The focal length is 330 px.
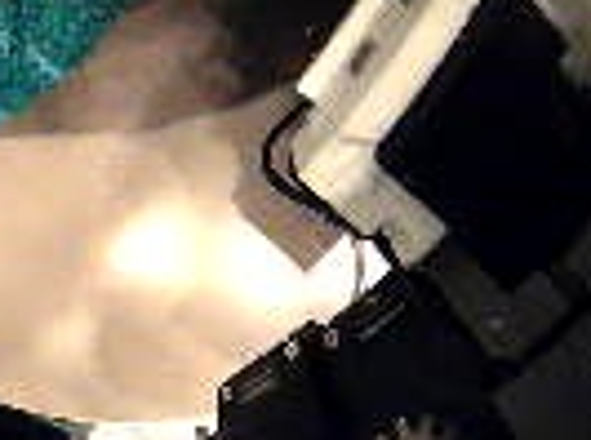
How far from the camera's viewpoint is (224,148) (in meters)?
0.10

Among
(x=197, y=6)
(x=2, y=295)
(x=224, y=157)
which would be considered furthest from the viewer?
(x=2, y=295)

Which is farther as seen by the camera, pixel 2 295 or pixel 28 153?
pixel 2 295

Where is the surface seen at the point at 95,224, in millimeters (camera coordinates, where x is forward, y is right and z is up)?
(111, -73, -4)

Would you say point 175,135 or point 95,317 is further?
point 95,317

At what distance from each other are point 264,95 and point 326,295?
0.07 metres

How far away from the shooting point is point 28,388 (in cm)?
15.7

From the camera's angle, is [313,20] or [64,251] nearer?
[313,20]

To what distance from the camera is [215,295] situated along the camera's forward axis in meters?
0.13

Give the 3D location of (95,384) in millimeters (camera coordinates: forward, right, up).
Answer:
(151, -98, -93)

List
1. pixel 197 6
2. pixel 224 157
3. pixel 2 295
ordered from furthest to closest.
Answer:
pixel 2 295
pixel 224 157
pixel 197 6

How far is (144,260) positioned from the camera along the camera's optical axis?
0.12m

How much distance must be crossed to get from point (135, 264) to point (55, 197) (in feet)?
0.13

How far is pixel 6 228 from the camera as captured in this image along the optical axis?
10.9cm

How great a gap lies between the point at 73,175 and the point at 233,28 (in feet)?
0.25

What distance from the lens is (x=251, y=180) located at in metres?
0.11

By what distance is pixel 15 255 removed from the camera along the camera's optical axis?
11.5cm

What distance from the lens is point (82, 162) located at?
0.10 m

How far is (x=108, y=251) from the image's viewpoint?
0.12 meters

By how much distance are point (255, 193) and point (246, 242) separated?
0.02 metres

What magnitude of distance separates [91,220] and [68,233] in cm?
1.3

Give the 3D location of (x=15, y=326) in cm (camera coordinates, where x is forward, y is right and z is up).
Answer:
(13.4, -13.9, -6.5)

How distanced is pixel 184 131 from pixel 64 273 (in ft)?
0.28
